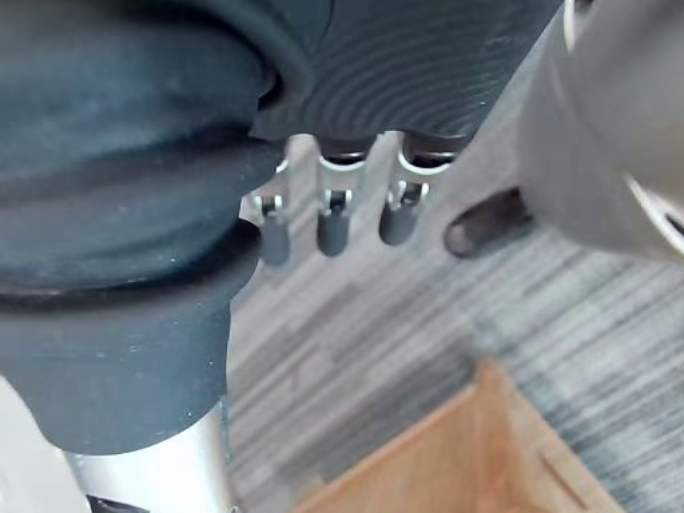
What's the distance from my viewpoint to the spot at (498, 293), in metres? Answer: approx. 0.589 m
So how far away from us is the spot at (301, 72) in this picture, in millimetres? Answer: approx. 64 mm
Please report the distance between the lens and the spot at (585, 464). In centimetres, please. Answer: approx. 55.5 cm
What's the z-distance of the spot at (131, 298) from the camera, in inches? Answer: approx. 2.2 in
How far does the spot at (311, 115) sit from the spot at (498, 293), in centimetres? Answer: approx. 55.6 cm
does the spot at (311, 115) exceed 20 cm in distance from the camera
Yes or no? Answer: no
